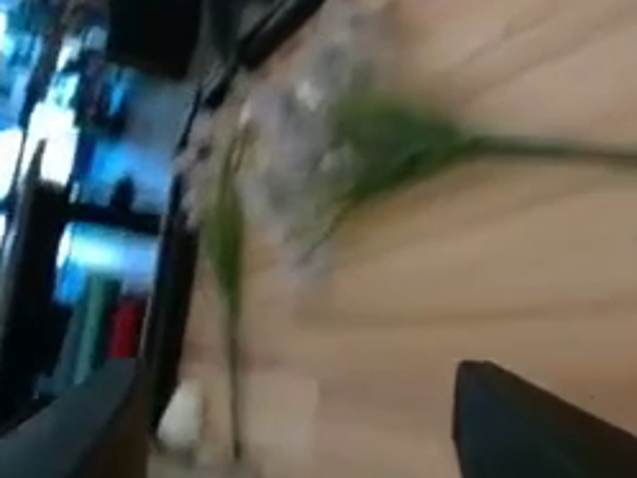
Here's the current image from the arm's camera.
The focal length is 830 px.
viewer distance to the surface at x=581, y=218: 11 in
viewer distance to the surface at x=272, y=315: 21 in
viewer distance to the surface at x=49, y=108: 193 in
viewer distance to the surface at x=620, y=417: 10 in
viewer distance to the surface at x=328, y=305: 18 in
